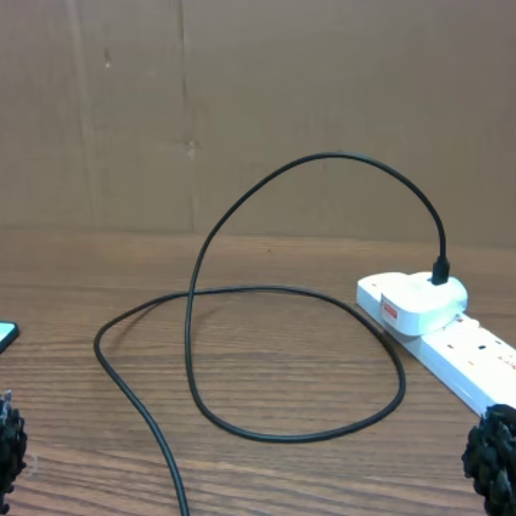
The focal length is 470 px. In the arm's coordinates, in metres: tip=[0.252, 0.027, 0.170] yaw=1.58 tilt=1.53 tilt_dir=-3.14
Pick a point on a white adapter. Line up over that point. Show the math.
White adapter: at (492, 377)
Spot straight below the gripper: below the picture
Offset right in the picture ≈ 0.170 m
Offset up in the picture ≈ 0.194 m
Picture right, in the arm's axes = (cos(yaw), sin(yaw)) = (cos(1.58), sin(1.58)) = (-0.009, 1.000)
Picture up, in the arm's axes = (-sin(yaw), cos(yaw)) = (-1.000, -0.009)
Move = offset right · picture right + offset up · picture up = 0.170 · (-0.009, 1.000) + 0.194 · (-1.000, -0.009) = (-0.196, 0.168) m
New position = tip + move = (0.252, 0.027) + (-0.196, 0.168) = (0.056, 0.195) m
Length of the move = √((-0.196)² + 0.168²) = 0.258 m
Lined up to begin with (within 0.02 m)? 0.258 ≥ 0.02, so no
